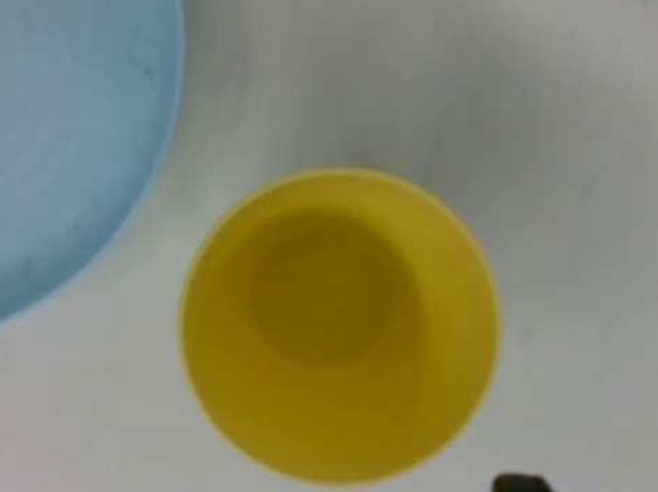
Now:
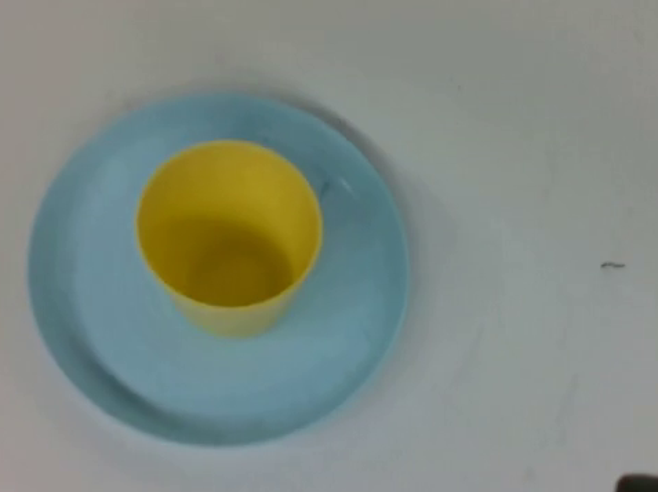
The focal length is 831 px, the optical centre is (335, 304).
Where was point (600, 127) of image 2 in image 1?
out of view
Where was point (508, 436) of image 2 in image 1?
[499, 276]
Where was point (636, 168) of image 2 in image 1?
out of view
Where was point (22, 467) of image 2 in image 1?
out of view
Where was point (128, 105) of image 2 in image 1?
out of view
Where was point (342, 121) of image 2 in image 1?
out of view
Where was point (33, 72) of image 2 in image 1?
out of view
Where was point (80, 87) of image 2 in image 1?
out of view
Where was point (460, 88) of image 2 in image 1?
out of view
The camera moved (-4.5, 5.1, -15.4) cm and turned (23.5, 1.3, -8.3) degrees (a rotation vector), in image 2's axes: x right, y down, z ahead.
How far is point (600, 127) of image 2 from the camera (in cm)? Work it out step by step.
In image 1: out of view, so can't triangulate
Estimated depth ≈ 48.9 cm
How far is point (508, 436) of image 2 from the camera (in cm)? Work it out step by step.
In image 1: (499, 276)
Lens distortion: small
Without the rotation = (499, 276) rotated by (-23.5, -1.3, 8.3) degrees = (468, 656)
Parallax in y = 656 − 436 = 220 px
Pixels from centre = 656 − 304 = 352 px
Depth = (focal length × move down − pixels from centre × move ahead) ÷ parallax = (831 × 5.1 − 352 × (-15.4)) ÷ 220 = (4238.1 − (-5420.8)) ÷ 220 = 9658.9 ÷ 220 = 43.9 cm
